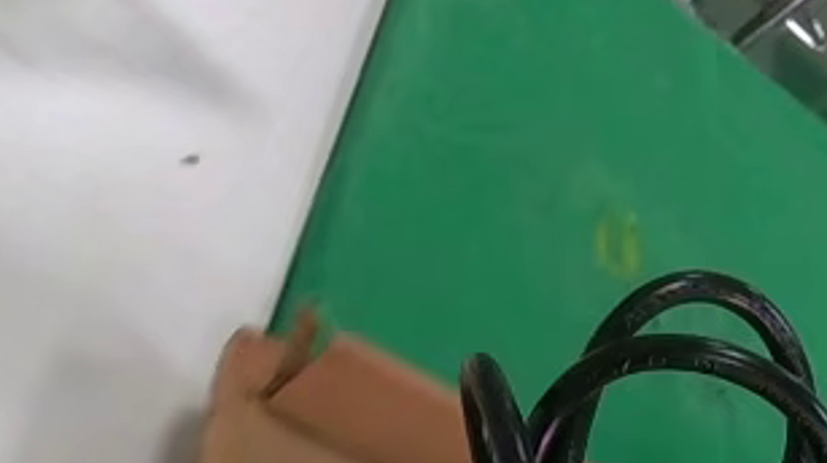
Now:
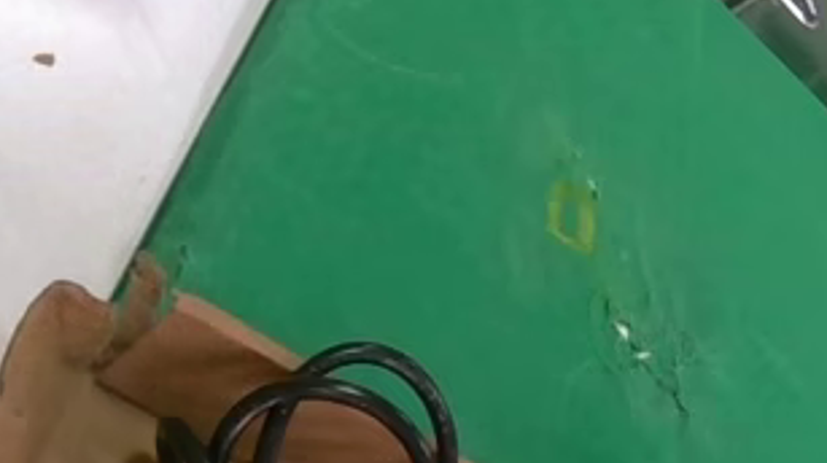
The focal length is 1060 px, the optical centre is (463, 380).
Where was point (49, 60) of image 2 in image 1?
[194, 160]
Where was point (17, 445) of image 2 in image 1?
[222, 454]
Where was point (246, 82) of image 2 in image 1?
[344, 161]
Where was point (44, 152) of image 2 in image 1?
[199, 232]
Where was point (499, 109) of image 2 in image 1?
[548, 162]
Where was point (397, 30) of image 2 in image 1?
[457, 105]
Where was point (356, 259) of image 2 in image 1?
[446, 298]
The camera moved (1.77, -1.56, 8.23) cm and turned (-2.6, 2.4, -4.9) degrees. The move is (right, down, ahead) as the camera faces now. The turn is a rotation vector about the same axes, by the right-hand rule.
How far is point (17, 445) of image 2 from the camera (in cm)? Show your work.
In image 1: (222, 454)
Lens distortion: small
With the camera's turn undone = (222, 454) rotated by (2.6, -2.4, 4.9) degrees = (172, 383)
Shift in x = 172 - 17 = 155 px
Pixels from centre = 172 - 463 = -291 px
Depth = (focal length * move right - pixels from centre * move ahead) / shift = (1060 * 1.77 - (-291) * 8.23) / 155 = (1876.2 - (-2394.93)) / 155 = 4271.13 / 155 = 27.6 cm
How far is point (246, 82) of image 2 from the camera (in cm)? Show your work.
In image 1: (344, 161)
Lens distortion: small
With the camera's turn undone = (344, 161) rotated by (2.6, -2.4, 4.9) degrees = (319, 98)
Shift in x = 319 - 246 = 73 px
Pixels from centre = 319 - 463 = -144 px
Depth = (focal length * move right - pixels from centre * move ahead) / shift = (1060 * 1.77 - (-144) * 8.23) / 73 = (1876.2 - (-1185.12)) / 73 = 3061.32 / 73 = 41.9 cm
